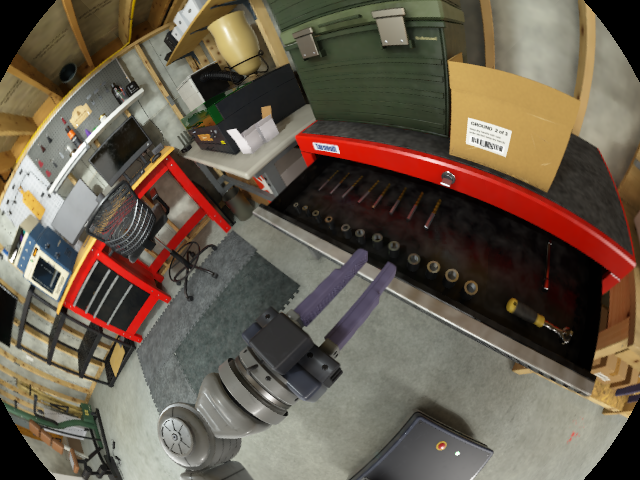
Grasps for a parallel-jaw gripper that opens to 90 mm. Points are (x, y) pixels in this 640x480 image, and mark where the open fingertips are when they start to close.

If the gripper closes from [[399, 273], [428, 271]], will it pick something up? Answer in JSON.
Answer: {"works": false, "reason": "slips"}

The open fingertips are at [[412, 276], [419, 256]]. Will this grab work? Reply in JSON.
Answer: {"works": true}

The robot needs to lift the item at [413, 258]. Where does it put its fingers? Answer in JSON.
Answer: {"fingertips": [[402, 263], [423, 266]]}

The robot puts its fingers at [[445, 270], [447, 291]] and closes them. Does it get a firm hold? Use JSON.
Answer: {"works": true}

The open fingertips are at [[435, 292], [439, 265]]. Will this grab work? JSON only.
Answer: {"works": false, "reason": "slips"}

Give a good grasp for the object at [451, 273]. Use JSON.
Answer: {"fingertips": [[446, 296], [451, 266]]}

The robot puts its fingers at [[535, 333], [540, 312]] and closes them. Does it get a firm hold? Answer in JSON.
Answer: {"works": true}

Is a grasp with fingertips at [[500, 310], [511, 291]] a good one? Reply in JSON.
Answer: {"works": false, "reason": "slips"}

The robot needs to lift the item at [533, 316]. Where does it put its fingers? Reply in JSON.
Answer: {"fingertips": [[537, 307], [538, 338]]}

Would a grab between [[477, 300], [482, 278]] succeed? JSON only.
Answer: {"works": false, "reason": "slips"}

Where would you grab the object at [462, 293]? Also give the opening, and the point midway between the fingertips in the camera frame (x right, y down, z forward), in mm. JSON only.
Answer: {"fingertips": [[458, 285], [475, 300]], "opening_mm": 50, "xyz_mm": [294, 105, 350]}

